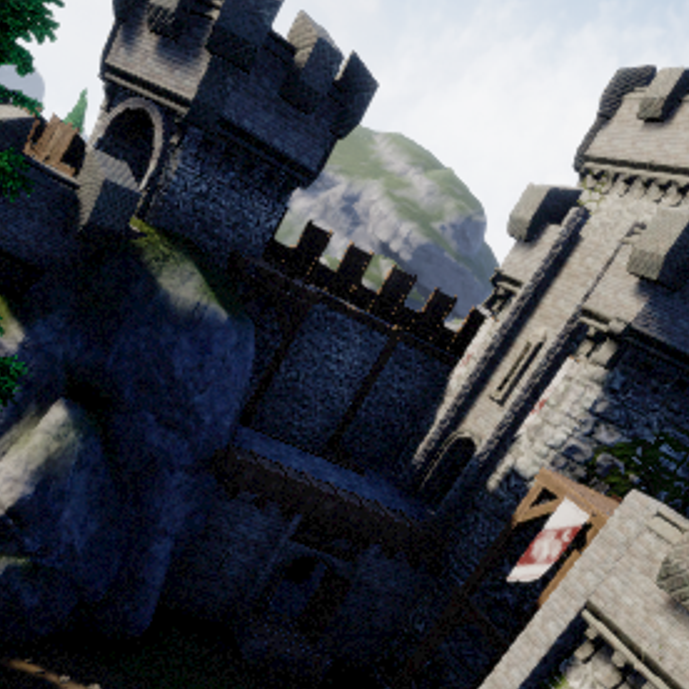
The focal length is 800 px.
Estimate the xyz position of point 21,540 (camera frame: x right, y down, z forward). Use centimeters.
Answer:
(-840, 502, 1918)

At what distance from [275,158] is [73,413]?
35.3ft

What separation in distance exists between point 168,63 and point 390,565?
56.8ft

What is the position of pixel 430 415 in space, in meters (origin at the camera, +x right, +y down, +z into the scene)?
(3.11, 2.96, 32.68)

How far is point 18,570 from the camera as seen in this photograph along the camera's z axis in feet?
62.1

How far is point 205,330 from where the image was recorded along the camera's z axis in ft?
77.6

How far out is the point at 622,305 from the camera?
26.4m

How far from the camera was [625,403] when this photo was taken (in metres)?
26.1

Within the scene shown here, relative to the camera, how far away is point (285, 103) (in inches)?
1018

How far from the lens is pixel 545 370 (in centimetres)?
2790

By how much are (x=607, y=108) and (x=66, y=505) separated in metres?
28.9

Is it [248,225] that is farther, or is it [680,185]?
[680,185]

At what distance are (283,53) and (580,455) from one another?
14.8m

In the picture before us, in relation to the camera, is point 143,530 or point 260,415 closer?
point 143,530

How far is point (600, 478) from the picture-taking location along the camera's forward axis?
26.1 metres

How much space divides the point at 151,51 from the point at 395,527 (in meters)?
16.8

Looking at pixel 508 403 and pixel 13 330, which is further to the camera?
pixel 508 403

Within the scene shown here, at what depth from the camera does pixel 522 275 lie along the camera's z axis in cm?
3107

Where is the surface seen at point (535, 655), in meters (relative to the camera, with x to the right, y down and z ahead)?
(4.55, 7.62, 19.78)

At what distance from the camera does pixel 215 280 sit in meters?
24.9

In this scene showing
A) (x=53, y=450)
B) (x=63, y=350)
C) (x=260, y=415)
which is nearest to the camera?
(x=53, y=450)

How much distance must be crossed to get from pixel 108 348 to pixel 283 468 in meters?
6.84

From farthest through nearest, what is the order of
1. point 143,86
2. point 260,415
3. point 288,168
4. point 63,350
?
1. point 260,415
2. point 288,168
3. point 143,86
4. point 63,350
